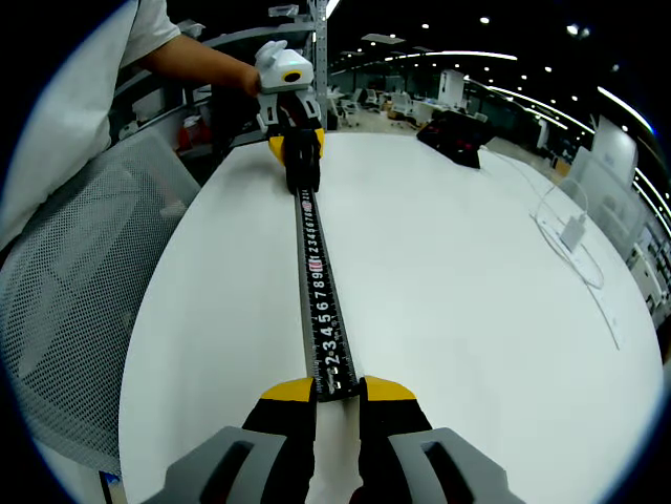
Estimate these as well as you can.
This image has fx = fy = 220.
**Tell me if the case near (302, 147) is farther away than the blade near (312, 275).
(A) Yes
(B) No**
(A) Yes

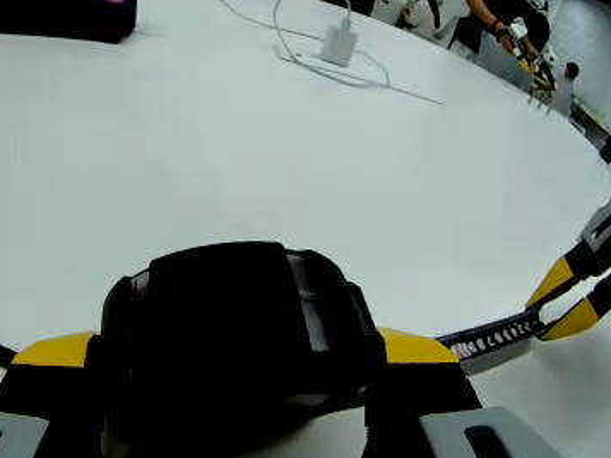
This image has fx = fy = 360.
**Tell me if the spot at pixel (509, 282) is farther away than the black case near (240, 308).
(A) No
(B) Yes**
(B) Yes

